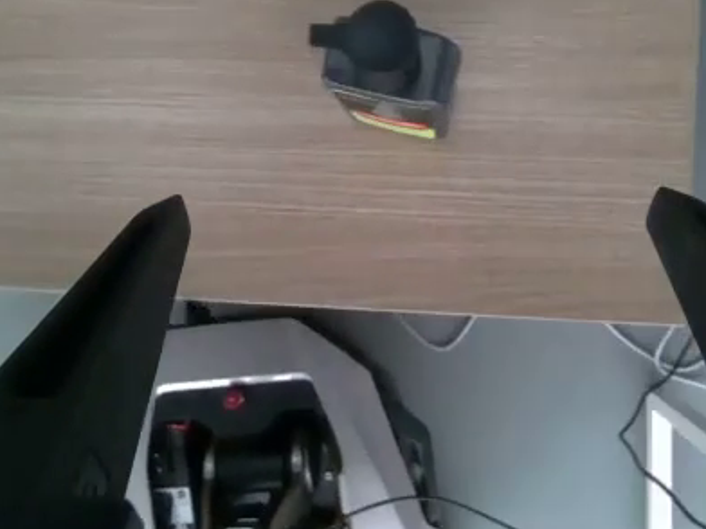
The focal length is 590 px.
lens-to-spot at (454, 31) distance:
35.8 cm
far object the spot at (561, 220) vs the spot at (483, 479):
the spot at (483, 479)
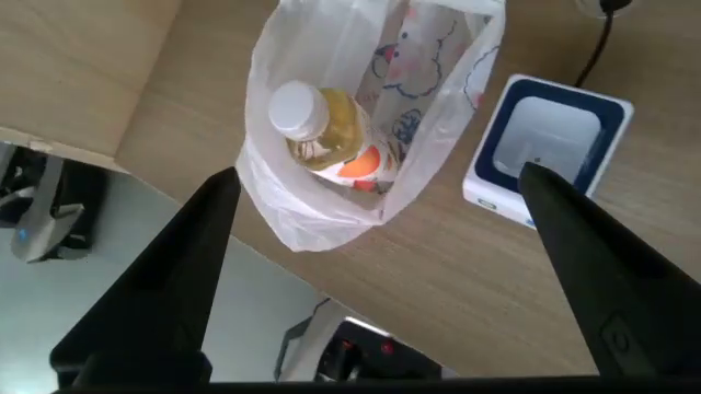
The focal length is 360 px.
lens-to-spot at (134, 235) distance:
153.6 cm
far object the spot at (131, 100) vs the spot at (653, 97):
the spot at (131, 100)
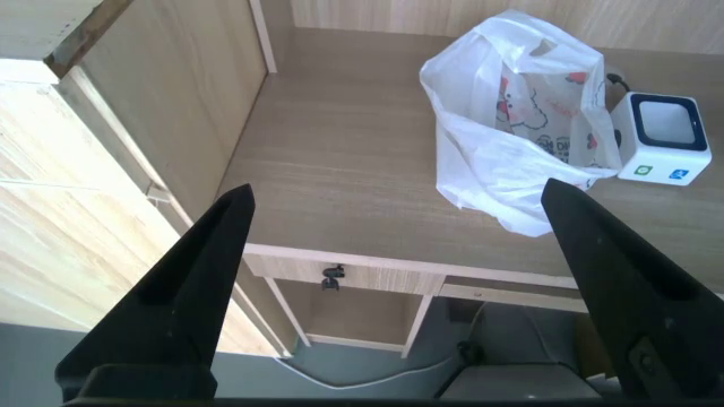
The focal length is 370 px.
lens-to-spot at (703, 78) distance:
62.2 cm
far object the spot at (592, 232) vs the spot at (155, 188):
the spot at (155, 188)
